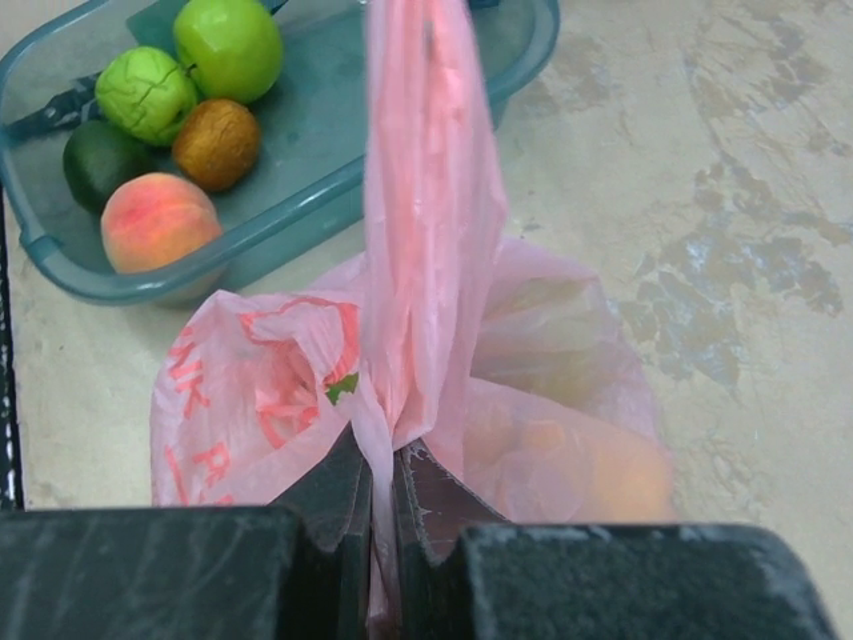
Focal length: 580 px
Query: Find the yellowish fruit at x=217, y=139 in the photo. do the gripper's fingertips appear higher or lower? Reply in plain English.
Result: The gripper's fingertips are lower in the photo.
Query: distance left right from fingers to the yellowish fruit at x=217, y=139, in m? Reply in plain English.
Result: Lining my fingers up with the yellowish fruit at x=217, y=139 takes a sideways move of 0.12 m left.
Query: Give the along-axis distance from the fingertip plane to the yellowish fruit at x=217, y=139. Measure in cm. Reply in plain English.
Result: The axial distance from the jaws to the yellowish fruit at x=217, y=139 is 29 cm.
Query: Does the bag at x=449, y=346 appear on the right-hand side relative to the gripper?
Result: Yes.
